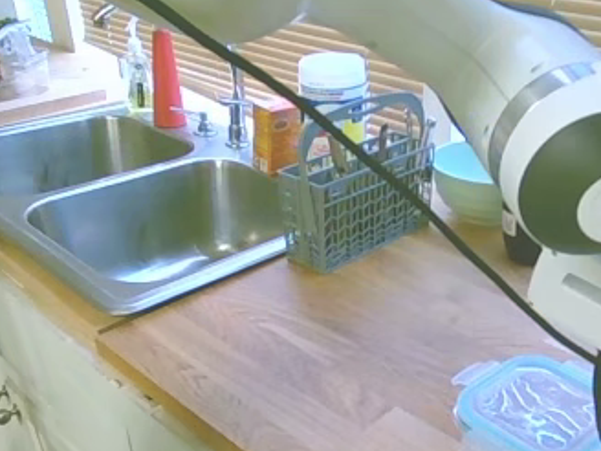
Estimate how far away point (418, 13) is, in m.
0.402
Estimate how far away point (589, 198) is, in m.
0.356
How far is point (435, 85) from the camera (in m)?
0.445
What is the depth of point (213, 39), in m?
0.293
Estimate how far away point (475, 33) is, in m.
0.424
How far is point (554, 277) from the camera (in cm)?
53.2
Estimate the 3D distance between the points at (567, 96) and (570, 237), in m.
0.071
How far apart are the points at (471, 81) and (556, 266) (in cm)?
16.2
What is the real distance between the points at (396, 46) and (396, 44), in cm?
0.1
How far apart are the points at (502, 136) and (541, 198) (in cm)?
4.5
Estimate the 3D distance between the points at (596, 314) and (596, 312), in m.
0.002
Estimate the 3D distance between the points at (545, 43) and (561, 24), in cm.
3.8
